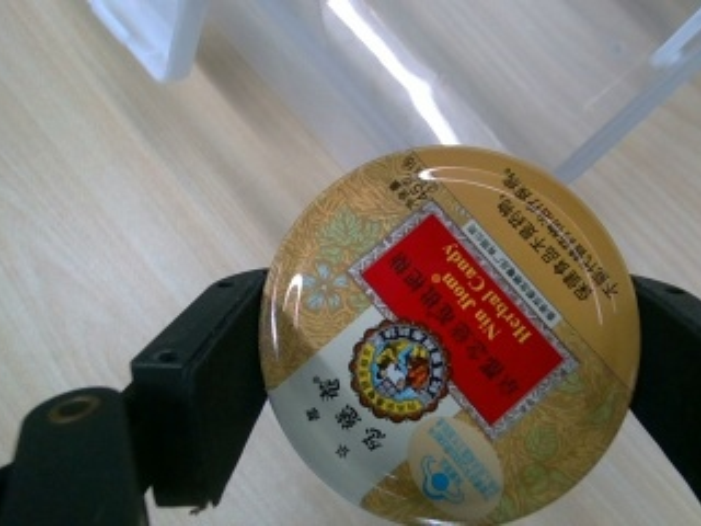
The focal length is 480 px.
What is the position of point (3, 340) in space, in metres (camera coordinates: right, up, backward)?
(-0.153, -0.035, -0.224)

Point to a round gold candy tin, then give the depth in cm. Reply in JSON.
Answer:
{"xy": [445, 338], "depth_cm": 8.0}

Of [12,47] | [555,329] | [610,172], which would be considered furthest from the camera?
[12,47]

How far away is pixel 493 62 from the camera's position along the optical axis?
0.24m

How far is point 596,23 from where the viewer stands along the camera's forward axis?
9.44 inches

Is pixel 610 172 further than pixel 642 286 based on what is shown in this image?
Yes

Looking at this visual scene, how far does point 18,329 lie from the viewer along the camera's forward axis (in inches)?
8.86

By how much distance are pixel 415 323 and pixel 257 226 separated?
160 mm

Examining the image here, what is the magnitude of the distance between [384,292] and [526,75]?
0.668 feet

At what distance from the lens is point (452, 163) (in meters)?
0.08

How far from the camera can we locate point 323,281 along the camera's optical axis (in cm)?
8.3

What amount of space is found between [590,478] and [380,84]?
210 mm

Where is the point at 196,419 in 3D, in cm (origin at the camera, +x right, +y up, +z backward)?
(-2.1, -2.2, -6.7)

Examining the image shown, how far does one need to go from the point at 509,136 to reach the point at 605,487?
0.17 m

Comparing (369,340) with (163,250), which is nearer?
(369,340)

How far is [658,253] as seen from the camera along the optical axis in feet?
0.72

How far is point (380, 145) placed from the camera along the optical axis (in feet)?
0.76

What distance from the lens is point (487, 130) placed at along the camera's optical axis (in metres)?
0.23
